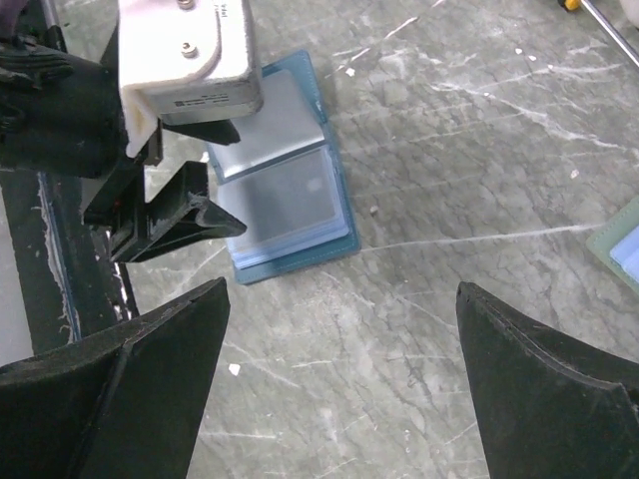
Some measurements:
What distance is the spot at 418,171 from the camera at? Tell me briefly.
It's about 297 millimeters away.
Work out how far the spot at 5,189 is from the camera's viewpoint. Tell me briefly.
Roughly 482 millimeters.
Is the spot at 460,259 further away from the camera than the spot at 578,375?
yes
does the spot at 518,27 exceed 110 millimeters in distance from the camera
yes
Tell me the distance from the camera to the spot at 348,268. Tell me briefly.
The depth is 309 millimeters.
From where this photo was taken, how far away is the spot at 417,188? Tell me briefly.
296 millimeters or so.
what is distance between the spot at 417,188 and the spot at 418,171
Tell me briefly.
Straight line: 12 millimeters.
